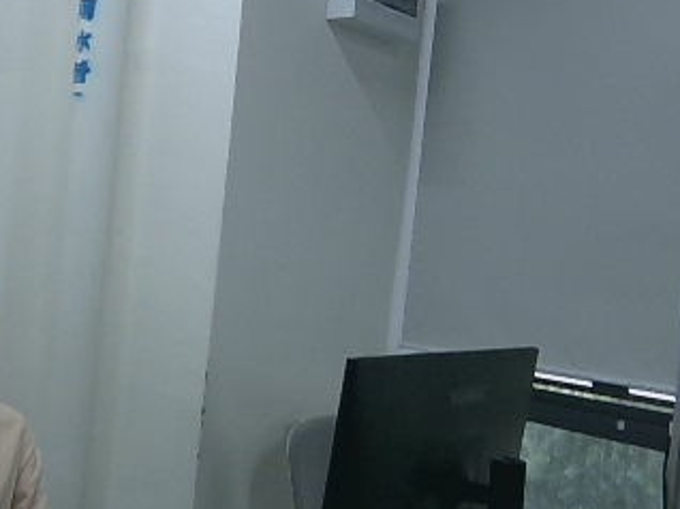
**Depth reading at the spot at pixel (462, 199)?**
2.75 metres

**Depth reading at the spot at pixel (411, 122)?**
2.86 metres

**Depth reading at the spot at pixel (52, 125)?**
2.57 metres

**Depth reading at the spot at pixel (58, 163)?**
2.55 metres

